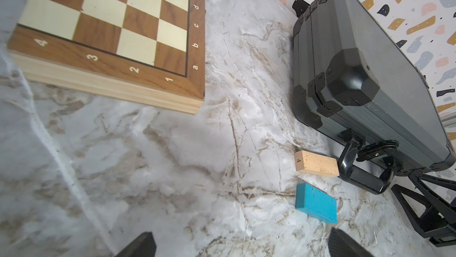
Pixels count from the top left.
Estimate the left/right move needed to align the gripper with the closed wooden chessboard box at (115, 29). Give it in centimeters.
Close to 10.0cm to the left.
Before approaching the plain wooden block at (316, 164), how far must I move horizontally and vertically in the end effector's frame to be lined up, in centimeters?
The gripper should go 10.1cm to the right and 4.8cm down.
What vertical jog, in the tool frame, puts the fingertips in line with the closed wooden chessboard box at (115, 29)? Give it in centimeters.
Move the gripper 9.8cm up.
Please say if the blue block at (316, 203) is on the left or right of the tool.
Right for the blue block at (316, 203).
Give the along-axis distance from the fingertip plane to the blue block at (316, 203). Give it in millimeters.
The blue block at (316, 203): 98mm.
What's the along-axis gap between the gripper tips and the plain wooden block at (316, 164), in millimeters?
Roughly 139mm.
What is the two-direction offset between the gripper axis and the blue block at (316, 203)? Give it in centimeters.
To center the blue block at (316, 203) on the tool axis, the gripper moves 9.1cm to the right and 7.5cm down.
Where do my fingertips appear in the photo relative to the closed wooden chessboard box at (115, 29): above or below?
The fingertips appear below the closed wooden chessboard box at (115, 29) in the photo.
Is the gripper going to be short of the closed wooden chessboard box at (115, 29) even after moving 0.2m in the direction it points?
No
